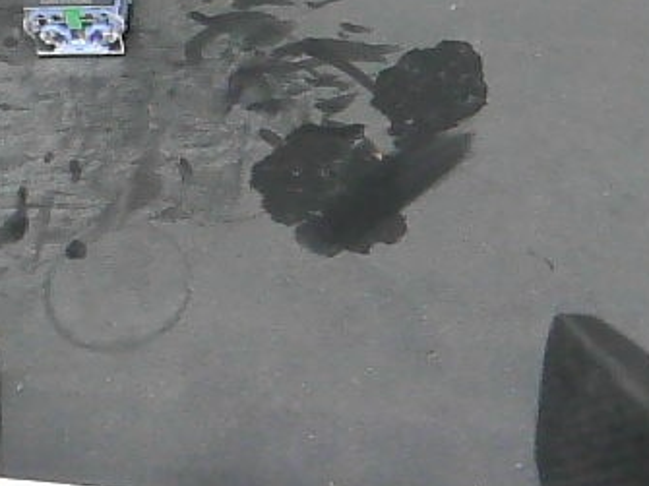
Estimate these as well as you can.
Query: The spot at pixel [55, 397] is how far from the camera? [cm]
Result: ~27.1 centimetres
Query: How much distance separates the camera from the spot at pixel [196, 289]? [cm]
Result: ~29.2 centimetres
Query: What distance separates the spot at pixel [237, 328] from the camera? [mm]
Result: ~285 millimetres
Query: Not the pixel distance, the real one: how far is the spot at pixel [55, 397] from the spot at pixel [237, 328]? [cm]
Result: ~5.5 centimetres
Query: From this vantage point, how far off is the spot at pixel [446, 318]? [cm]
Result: ~28.8 centimetres
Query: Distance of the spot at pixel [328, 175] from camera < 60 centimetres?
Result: yes
